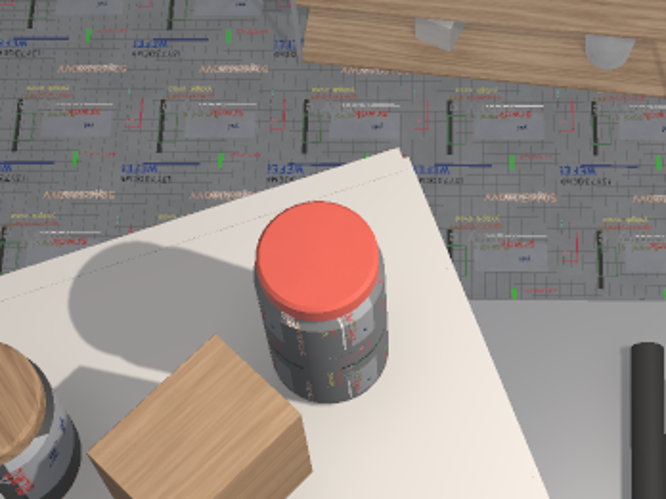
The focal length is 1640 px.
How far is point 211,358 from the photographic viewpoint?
0.81 m

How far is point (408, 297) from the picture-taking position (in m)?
0.92

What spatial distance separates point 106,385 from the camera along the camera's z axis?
0.91 metres

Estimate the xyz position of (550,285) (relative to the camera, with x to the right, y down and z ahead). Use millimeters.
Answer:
(296, 50, 2219)

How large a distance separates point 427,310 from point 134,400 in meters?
0.17

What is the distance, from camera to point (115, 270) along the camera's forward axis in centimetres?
93.4

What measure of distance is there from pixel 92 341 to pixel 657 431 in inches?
17.73

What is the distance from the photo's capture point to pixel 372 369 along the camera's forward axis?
34.25 inches

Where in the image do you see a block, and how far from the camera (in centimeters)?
(203, 457), 78.5 centimeters

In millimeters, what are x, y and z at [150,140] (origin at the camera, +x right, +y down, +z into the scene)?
(-260, -155, 2346)

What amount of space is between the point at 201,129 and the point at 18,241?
11.94 inches

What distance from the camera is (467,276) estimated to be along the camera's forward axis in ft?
7.32

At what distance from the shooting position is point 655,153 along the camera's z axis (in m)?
2.30

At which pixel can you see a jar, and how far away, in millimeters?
[322, 301], 779 millimeters

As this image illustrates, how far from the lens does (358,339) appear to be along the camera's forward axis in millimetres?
819

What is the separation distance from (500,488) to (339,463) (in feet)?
0.29
